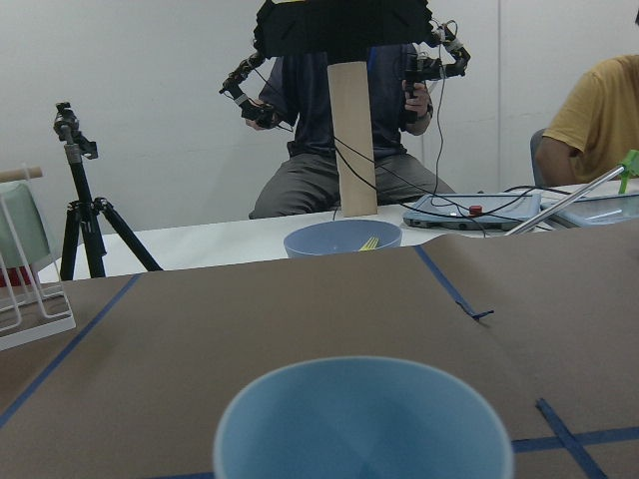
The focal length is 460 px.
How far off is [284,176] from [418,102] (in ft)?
1.545

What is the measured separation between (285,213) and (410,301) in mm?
919

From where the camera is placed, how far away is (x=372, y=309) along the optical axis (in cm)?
48.3

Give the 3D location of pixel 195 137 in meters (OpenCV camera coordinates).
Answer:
(-0.644, -0.542, 2.397)

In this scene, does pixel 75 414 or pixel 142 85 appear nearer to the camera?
pixel 75 414

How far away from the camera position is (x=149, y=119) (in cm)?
235.5

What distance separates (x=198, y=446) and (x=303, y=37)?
1.039 meters

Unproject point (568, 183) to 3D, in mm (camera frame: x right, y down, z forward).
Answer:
(772, -184, 1441)

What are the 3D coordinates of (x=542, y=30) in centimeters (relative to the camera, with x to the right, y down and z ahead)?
(112.9, -107.5, 234.8)

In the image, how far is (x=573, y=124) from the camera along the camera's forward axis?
1.375 m

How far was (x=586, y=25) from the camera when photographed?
92.34 inches

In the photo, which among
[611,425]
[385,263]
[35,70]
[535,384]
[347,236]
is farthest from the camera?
[35,70]

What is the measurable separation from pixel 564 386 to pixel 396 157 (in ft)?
4.297

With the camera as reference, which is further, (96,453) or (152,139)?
(152,139)

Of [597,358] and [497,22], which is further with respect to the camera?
[497,22]

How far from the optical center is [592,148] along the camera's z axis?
1.391m

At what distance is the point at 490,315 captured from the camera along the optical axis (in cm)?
44.7

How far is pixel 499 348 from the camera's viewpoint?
1.282ft

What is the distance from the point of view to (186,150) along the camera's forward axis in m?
2.413

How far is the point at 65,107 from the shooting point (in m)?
0.763

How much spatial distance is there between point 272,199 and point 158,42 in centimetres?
135.3

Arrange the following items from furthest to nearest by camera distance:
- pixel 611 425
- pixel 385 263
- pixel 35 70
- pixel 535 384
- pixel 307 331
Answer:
pixel 35 70, pixel 385 263, pixel 307 331, pixel 535 384, pixel 611 425

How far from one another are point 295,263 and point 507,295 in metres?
0.280
